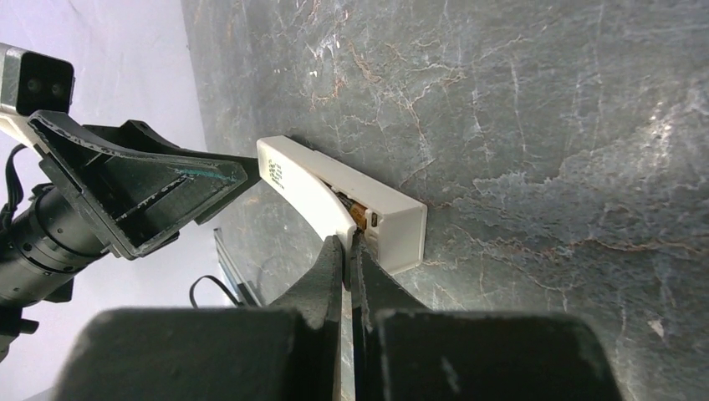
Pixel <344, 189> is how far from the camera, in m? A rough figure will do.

0.16 meters.

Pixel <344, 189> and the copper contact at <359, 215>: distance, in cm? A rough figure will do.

2 centimeters.

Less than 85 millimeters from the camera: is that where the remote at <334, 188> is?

No.

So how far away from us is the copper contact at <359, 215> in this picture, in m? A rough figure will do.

0.15 meters.

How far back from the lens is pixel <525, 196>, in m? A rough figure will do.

0.11 meters.

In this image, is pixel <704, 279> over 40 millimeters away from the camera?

Yes.

